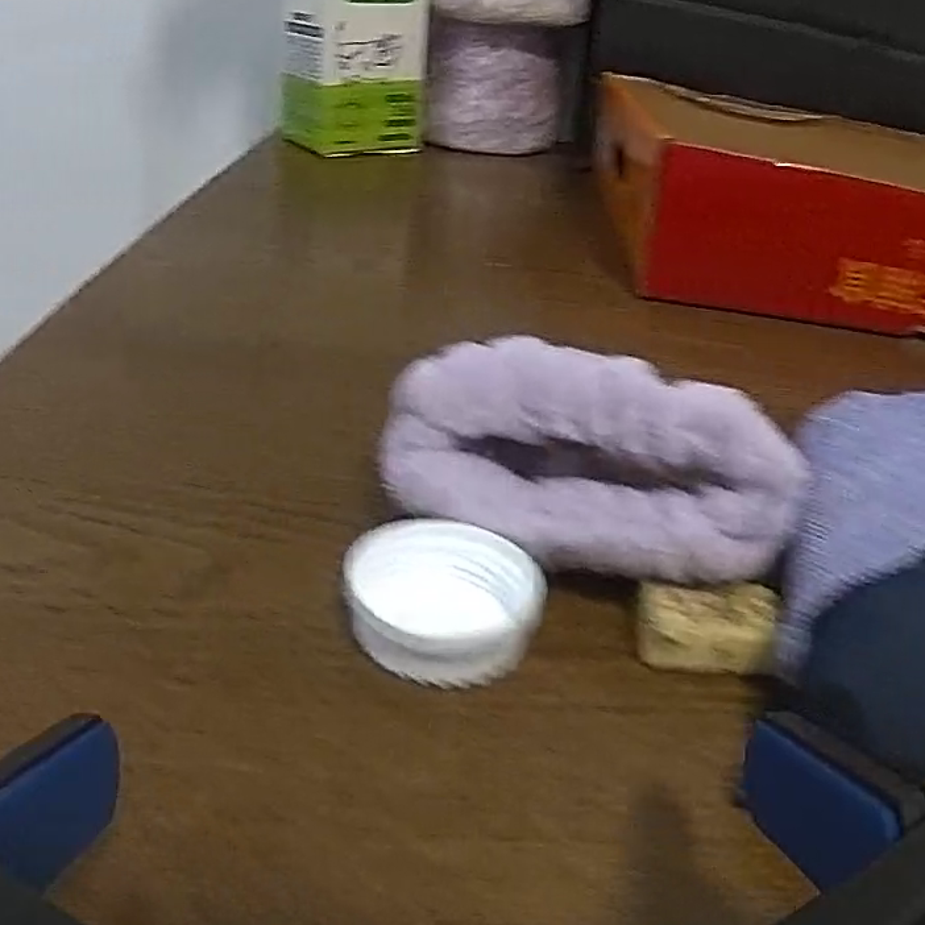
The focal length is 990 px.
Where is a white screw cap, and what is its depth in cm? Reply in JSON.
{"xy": [446, 596], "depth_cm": 20.6}
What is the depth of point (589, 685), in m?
0.21
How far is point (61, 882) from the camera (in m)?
0.15
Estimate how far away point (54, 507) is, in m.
0.25
